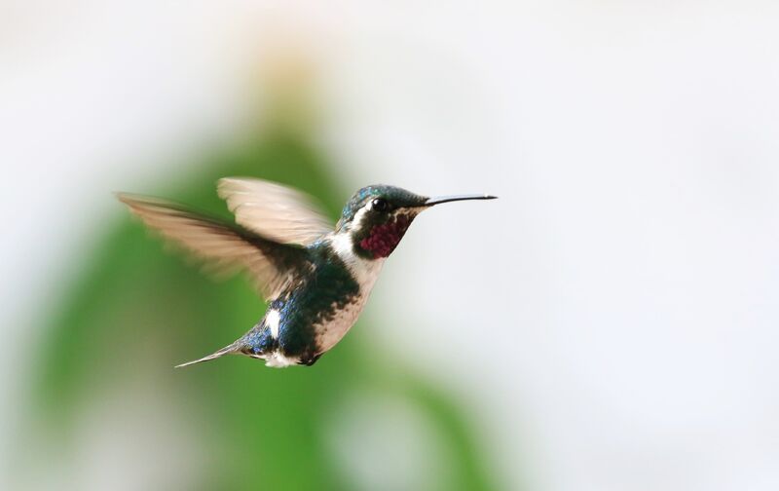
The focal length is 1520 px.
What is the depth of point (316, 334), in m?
0.32
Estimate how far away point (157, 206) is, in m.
0.30
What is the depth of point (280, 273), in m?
0.34
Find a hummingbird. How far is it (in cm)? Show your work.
Location: (292, 256)
Edges: (117, 195), (494, 198)
Size in the image = √((494 − 117)² + (198 − 195)²) = 377 px
Physical size ≈ 8.2 cm
Distance from the camera = focal length × physical size / size in the image = 1520 × 8.2 / 377 = 33.1 cm
